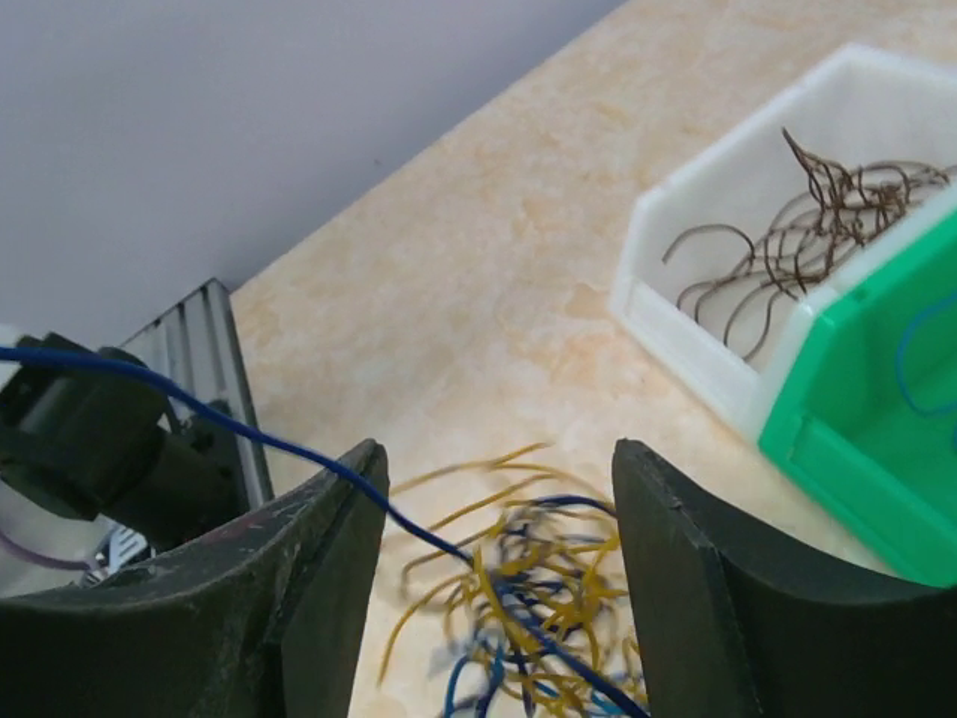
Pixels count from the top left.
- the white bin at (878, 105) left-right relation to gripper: right
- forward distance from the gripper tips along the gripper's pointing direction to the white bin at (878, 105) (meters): 0.23
